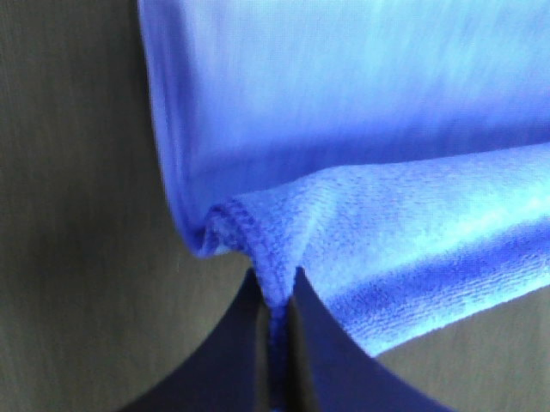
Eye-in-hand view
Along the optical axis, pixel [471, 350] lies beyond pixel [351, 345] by 18.8 cm.
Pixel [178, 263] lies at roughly 19.4 cm from the camera.
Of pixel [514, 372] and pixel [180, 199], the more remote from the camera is pixel [514, 372].
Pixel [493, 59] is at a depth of 23.3 cm.
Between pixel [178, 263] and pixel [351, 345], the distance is 12.9 cm.
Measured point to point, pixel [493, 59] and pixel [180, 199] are 18.4 cm apart.
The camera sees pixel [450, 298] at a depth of 17.0 cm.
